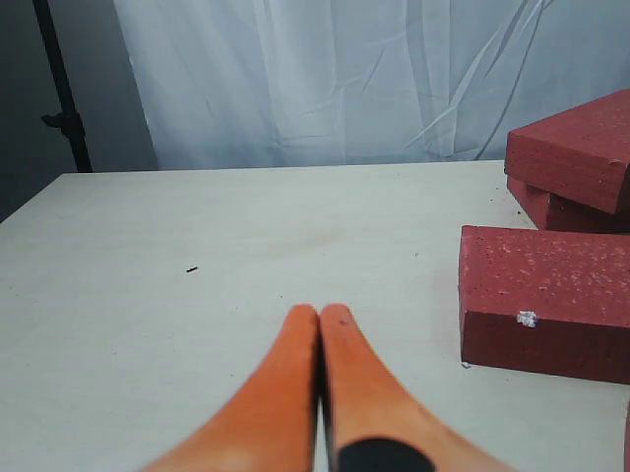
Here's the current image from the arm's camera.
> Compared with the jaws, is the brick at (565, 277) on the left or the right?
right
> The brick at (565, 277): still ahead of the fingertips after they advance 10 centimetres in the direction they face? (yes/no)
yes
